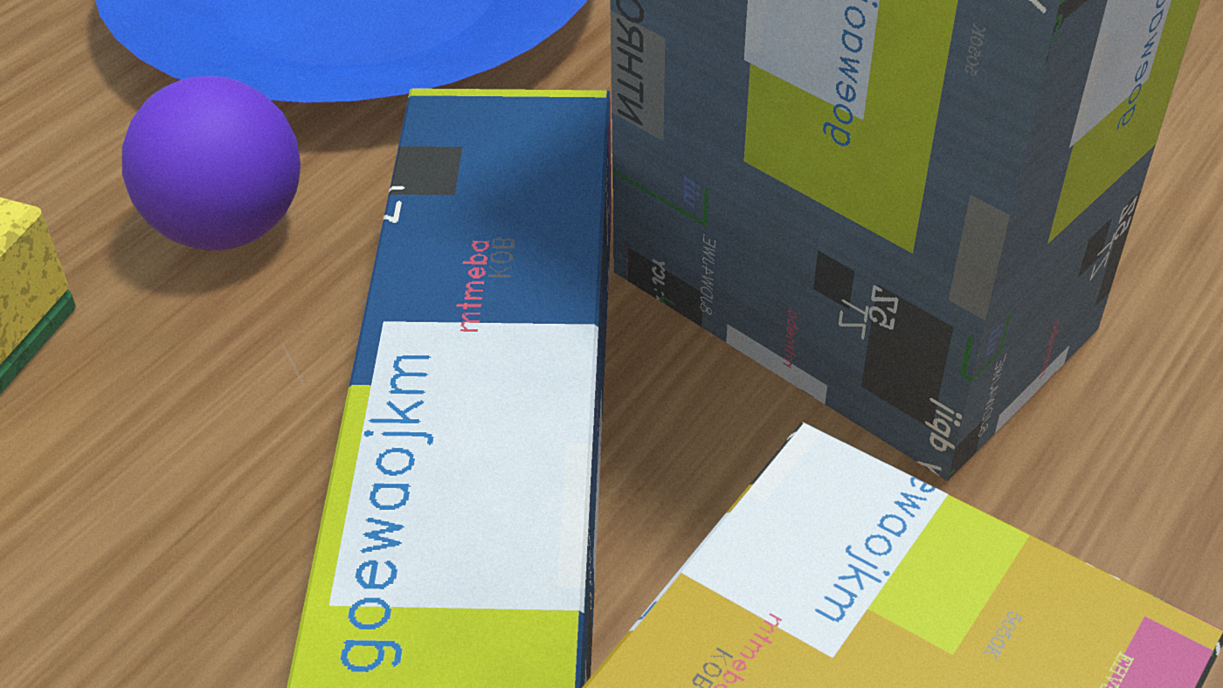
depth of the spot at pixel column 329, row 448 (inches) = 13.7
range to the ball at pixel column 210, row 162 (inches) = 14.3
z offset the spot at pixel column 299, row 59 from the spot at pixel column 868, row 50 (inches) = 6.4
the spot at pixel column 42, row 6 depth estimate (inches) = 18.7
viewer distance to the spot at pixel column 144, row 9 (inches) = 17.7
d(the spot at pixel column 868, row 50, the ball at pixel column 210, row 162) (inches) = 6.5
